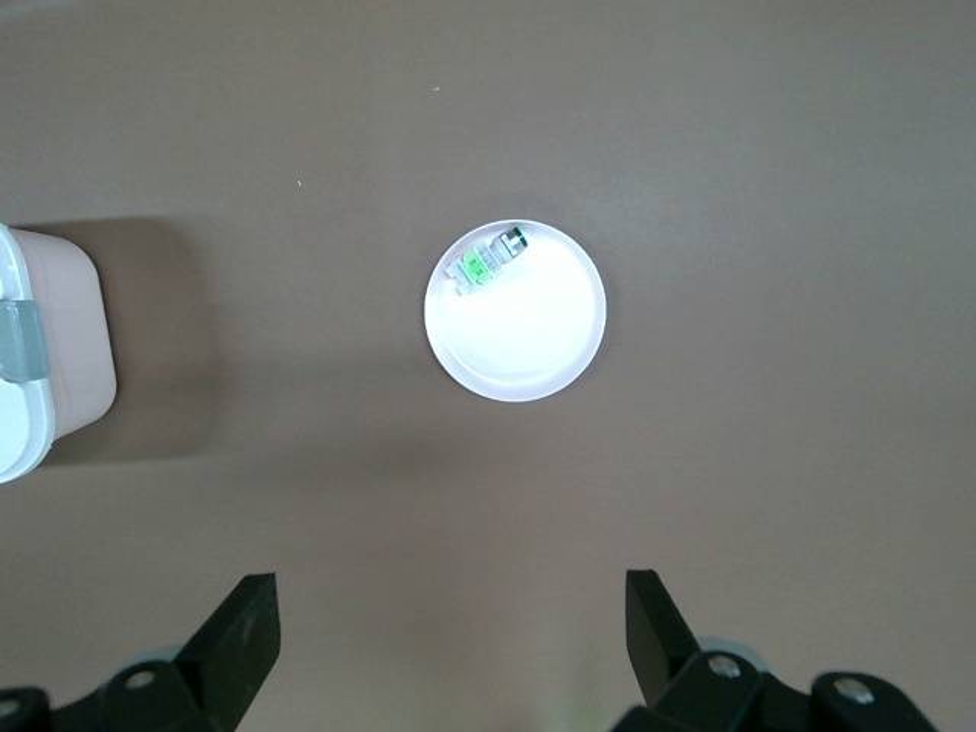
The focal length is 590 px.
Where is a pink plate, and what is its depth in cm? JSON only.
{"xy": [526, 343], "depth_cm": 61.9}
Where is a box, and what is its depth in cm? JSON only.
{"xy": [46, 359], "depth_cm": 48.5}
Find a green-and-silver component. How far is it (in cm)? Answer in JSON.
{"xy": [488, 260], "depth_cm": 58.1}
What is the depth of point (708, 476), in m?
0.641
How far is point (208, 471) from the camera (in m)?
0.647
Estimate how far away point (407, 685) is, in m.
0.686
